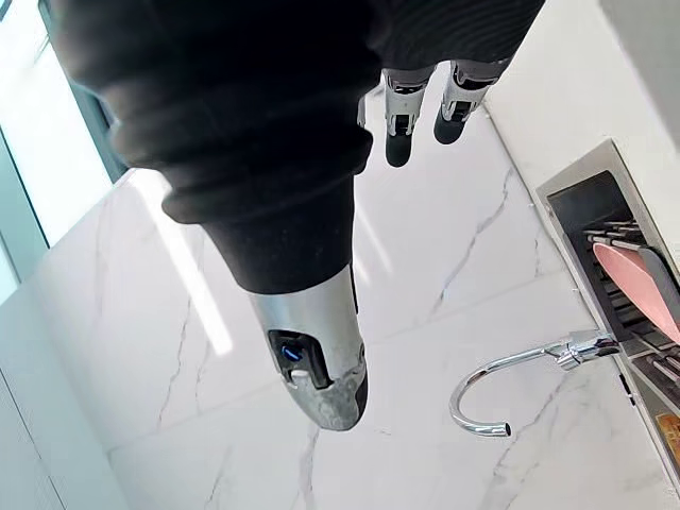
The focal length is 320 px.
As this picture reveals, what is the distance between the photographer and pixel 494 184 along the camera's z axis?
64.8 centimetres

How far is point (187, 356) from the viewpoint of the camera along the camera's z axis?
0.918m

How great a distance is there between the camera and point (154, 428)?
1.021 meters

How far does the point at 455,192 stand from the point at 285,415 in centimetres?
66.5

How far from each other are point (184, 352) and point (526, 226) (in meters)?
0.912

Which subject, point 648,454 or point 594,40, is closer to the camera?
point 594,40

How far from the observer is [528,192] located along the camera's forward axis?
0.625 metres

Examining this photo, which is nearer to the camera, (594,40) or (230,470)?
(594,40)

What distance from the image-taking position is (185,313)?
0.906 meters

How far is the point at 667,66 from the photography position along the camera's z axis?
201 mm

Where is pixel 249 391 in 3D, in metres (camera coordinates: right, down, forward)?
(-0.215, 0.327, 0.843)

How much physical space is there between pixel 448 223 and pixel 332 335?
675 mm

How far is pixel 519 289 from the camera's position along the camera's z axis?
0.644 meters

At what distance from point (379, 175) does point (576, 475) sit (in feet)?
2.397

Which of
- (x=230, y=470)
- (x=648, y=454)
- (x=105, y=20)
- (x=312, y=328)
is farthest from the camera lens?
(x=230, y=470)

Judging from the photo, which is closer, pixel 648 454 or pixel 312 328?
pixel 312 328

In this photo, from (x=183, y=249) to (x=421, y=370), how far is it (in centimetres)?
68.9

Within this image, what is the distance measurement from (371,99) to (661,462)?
35.93 inches

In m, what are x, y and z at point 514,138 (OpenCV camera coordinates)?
(0.312, -0.218, 0.550)

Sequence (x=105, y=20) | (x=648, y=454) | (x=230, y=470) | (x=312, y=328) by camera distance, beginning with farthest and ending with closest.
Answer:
(x=230, y=470)
(x=648, y=454)
(x=312, y=328)
(x=105, y=20)

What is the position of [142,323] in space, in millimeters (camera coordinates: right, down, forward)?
(-576, 174, 986)

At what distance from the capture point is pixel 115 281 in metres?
1.026

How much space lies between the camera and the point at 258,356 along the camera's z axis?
821 millimetres
